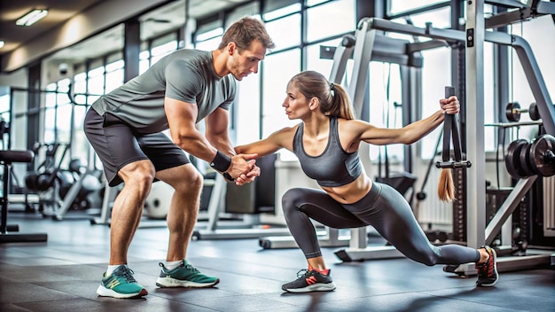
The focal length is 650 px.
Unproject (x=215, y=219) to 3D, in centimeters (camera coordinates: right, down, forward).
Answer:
(-56, 57, 585)

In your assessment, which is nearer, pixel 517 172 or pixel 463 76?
pixel 517 172

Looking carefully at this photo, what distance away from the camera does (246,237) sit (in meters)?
5.87

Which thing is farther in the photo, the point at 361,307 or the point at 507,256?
the point at 507,256

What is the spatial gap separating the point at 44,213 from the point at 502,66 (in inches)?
258

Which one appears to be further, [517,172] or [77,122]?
[77,122]

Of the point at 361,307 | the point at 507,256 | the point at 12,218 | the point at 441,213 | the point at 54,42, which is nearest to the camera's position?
the point at 361,307

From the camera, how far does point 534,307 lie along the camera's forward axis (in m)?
2.43

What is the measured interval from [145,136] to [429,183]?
156 inches

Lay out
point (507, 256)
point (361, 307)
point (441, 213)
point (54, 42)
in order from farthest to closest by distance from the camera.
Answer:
point (54, 42) → point (441, 213) → point (507, 256) → point (361, 307)

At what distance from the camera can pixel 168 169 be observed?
2.71m

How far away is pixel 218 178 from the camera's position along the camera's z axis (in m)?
5.86

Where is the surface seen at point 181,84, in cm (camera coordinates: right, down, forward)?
(-36, -27, 242)

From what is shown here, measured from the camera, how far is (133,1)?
31.8 ft

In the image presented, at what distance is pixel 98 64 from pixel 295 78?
1249 cm

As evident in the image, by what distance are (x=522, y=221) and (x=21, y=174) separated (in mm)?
14102

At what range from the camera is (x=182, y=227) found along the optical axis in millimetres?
2762

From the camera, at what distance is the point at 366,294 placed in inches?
106

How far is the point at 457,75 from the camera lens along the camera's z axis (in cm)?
464

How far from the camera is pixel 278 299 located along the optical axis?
2555 mm

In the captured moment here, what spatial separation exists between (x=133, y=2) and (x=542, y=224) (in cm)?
711

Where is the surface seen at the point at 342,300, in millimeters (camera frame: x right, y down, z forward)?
(255, 564, 2535)

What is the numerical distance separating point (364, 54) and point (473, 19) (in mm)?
906
